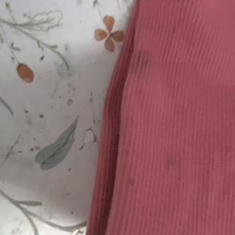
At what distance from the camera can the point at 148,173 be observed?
0.13 m

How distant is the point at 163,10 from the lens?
0.483ft

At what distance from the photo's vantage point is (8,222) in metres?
0.13

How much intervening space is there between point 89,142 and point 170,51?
54 mm

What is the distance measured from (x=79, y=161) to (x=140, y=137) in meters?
0.03

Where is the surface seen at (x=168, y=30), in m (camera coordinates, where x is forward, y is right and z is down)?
(0.147, 0.022, -0.036)

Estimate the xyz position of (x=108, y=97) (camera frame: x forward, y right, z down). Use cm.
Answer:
(14.7, -0.5, -0.8)

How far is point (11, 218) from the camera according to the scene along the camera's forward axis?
0.13 meters

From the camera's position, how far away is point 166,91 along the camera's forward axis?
14.3cm

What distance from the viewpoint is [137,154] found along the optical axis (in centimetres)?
13.0

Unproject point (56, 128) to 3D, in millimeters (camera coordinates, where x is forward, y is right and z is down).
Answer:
(139, -28, 5)

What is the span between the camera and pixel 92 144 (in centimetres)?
14.8

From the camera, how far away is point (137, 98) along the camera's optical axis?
13.8cm

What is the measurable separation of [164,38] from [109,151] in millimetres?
54

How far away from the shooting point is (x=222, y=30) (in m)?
0.15
